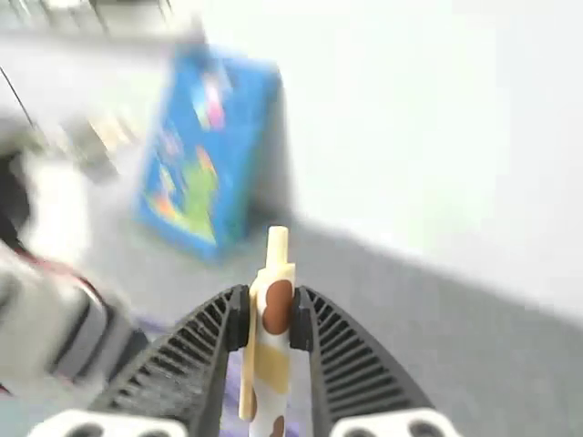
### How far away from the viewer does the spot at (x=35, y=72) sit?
The spot at (x=35, y=72) lies at roughly 901 millimeters from the camera.

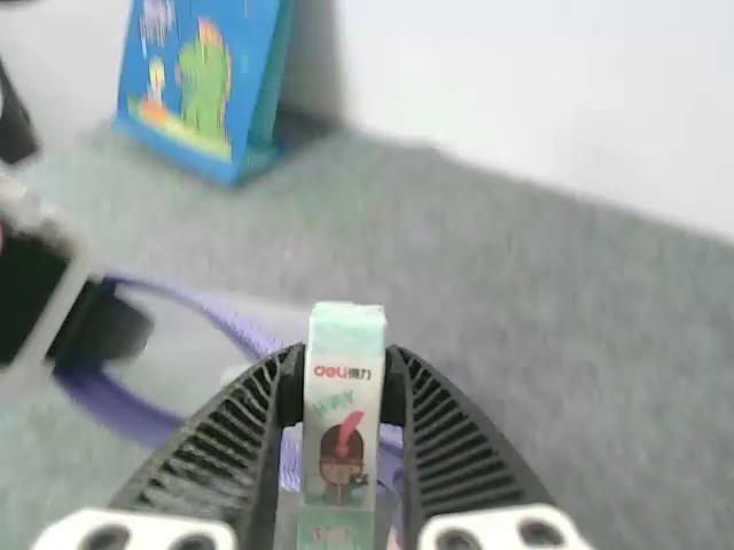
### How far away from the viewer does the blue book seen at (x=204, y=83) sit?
The blue book seen at (x=204, y=83) lies at roughly 498 millimeters from the camera.

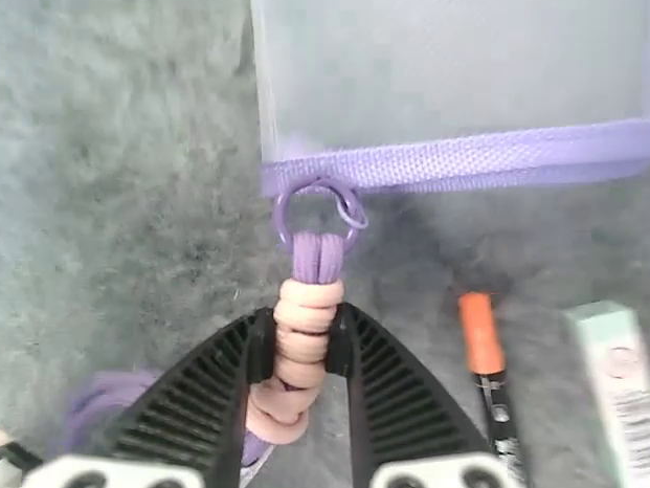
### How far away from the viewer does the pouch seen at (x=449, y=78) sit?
The pouch seen at (x=449, y=78) lies at roughly 154 millimeters from the camera.

